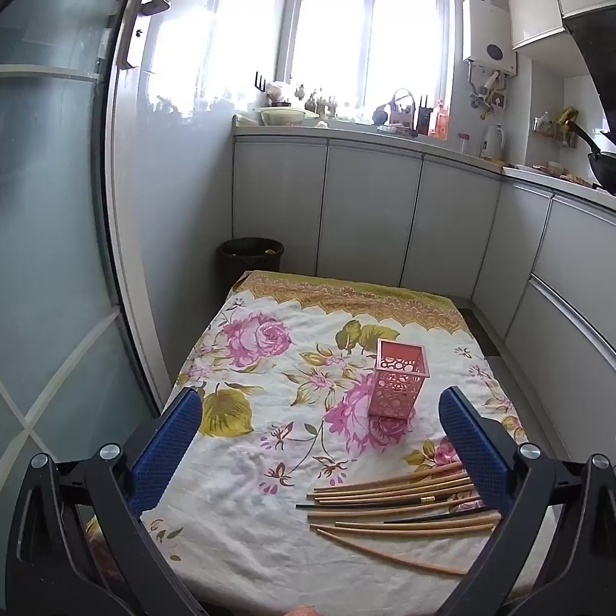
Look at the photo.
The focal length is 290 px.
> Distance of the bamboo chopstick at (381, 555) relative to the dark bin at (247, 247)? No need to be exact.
They're about 119 centimeters apart.
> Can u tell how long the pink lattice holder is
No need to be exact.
Looks like 12 centimeters.
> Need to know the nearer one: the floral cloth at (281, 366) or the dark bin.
Should be the floral cloth.
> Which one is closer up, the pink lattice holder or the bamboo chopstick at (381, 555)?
The bamboo chopstick is the nearer one.
